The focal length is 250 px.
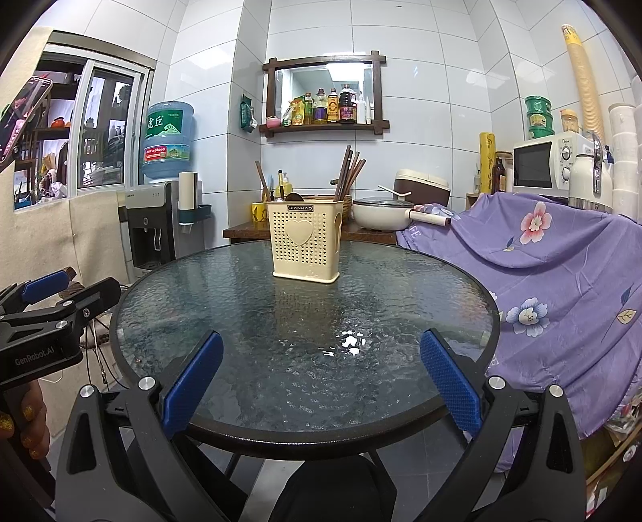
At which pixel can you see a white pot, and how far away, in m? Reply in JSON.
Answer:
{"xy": [381, 215], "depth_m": 0.989}

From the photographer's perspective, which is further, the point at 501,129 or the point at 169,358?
the point at 501,129

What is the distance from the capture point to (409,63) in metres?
1.11

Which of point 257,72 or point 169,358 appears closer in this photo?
point 169,358

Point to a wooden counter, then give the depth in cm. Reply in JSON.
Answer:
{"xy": [240, 231], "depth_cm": 111.3}

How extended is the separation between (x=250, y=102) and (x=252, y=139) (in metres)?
0.23

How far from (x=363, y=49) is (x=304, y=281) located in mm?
1562

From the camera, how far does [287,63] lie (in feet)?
3.97

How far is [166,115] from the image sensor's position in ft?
2.76

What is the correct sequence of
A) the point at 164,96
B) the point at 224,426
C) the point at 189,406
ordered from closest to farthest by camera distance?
1. the point at 189,406
2. the point at 224,426
3. the point at 164,96

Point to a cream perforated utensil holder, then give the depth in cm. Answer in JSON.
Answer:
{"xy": [306, 241], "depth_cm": 47.2}

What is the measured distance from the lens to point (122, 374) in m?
0.19

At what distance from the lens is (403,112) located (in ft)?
4.03

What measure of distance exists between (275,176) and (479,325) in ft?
4.67

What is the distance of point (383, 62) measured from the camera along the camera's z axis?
1.14 m

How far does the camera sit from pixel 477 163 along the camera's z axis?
4.004 feet

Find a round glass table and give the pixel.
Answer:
[248,321]

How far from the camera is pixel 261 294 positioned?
434mm

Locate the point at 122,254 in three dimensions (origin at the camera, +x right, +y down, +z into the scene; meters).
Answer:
(-1.019, -0.023, 0.974)

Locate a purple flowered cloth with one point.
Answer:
(561, 261)

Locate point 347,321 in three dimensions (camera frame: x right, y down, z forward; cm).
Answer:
(3.9, 9.0, 34.9)

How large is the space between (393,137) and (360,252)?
0.95m
